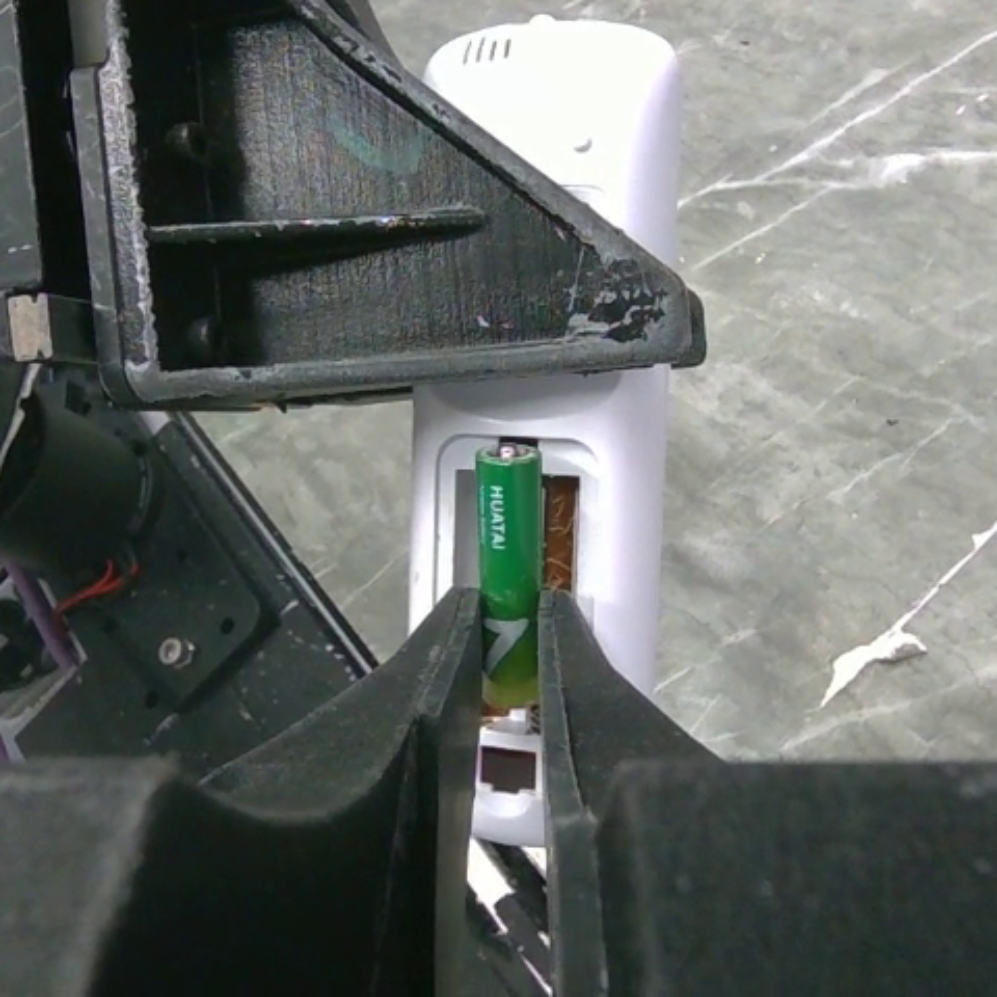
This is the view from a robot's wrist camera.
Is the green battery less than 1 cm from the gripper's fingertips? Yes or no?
No
